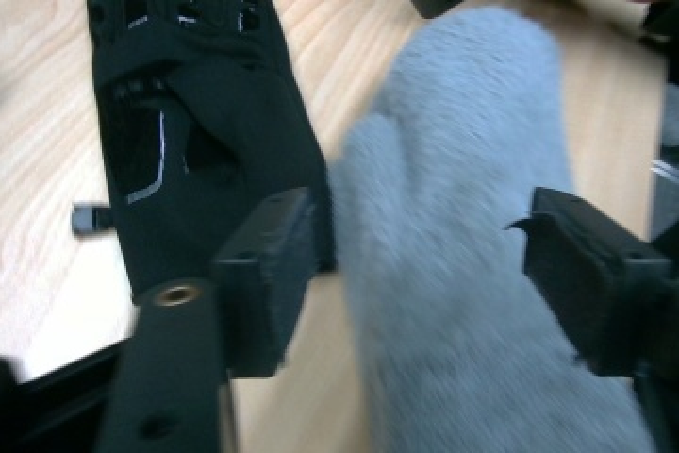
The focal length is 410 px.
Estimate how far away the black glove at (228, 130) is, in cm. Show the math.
True size ≈ 9.2 cm
Endpoints: (104, 148), (306, 120)
Size in the image = √((306 - 104)² + (148 - 120)²) = 204 px
Distance = focal length · true size / size in the image = 410 · 9.2 / 204 = 18.5 cm
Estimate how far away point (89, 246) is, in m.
0.171
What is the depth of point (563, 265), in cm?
9.1
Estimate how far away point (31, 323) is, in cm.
15.5
